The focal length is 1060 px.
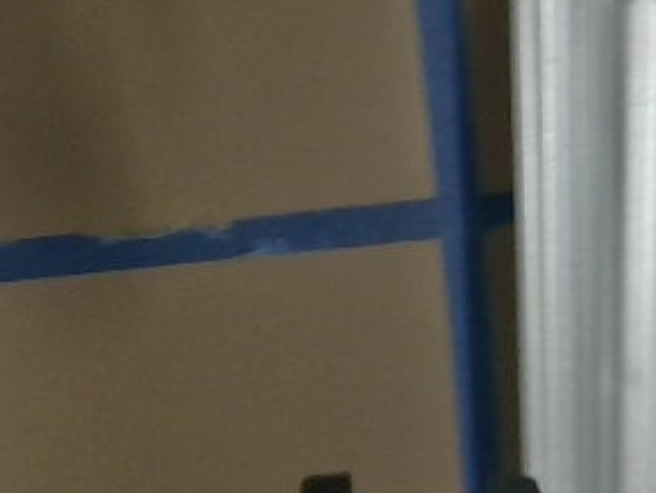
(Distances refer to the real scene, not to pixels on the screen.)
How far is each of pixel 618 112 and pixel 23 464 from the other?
163 mm

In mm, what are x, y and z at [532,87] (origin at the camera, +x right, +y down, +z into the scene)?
(43, -33, 220)

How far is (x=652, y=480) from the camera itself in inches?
10.55

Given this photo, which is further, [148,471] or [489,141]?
[148,471]

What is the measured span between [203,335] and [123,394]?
25 mm

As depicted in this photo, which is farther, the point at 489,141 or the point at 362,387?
the point at 362,387

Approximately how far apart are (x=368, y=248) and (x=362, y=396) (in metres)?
0.038

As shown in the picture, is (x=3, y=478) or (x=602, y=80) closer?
(x=602, y=80)

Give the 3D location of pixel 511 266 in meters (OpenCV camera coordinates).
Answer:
(0.043, 0.005, 0.246)

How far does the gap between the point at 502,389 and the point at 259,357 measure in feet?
0.194

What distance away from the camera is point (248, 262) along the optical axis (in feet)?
0.797

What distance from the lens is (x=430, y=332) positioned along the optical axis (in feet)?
0.826

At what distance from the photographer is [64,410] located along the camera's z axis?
0.256 meters

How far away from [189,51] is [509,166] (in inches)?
2.97

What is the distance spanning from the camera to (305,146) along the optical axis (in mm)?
233

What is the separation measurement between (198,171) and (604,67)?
3.62 inches

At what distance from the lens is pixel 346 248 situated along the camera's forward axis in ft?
0.796

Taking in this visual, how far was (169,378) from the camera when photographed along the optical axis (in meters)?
0.253

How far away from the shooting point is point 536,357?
0.828ft

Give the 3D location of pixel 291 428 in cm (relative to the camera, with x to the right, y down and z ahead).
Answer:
(-0.9, 4.4, 26.0)

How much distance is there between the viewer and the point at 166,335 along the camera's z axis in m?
0.249
